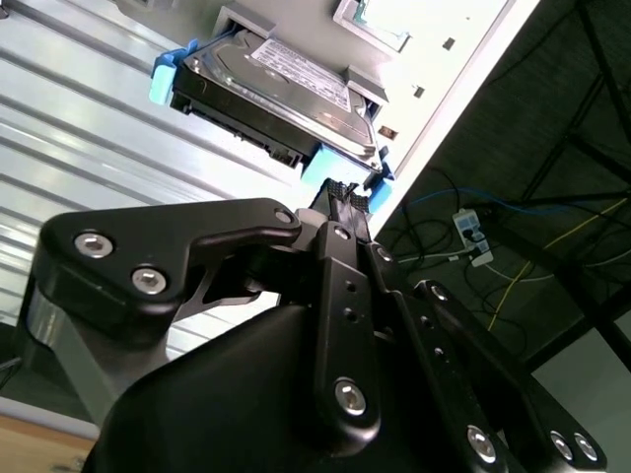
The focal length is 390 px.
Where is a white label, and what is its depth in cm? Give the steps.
Position in the image: (274, 54)
Opposite edges: (260, 47), (349, 98)
Apparent size = √((349 − 260)² + (98 − 47)²) = 103 px
Physical size ≈ 6.1 cm
Depth = focal length × physical size ÷ apparent size = 390 × 6.1 ÷ 103 = 23.1 cm
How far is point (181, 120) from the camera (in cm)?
32.8
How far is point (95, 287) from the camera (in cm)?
6.6
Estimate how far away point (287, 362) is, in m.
0.074
